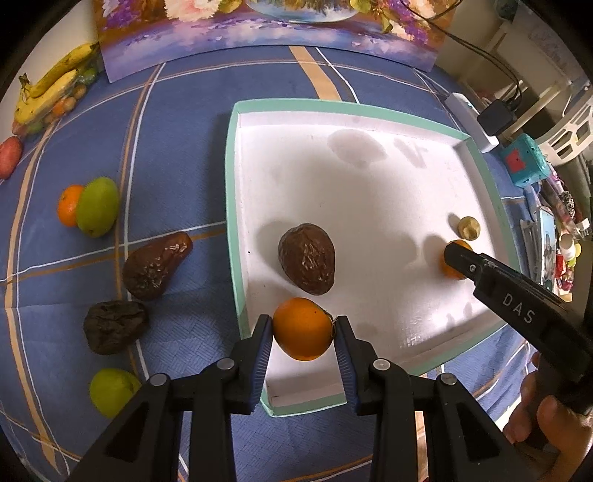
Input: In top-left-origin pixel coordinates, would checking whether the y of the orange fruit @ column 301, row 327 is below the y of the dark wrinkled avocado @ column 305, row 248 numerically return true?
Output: No.
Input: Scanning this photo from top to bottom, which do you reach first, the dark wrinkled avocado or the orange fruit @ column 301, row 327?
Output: The dark wrinkled avocado.
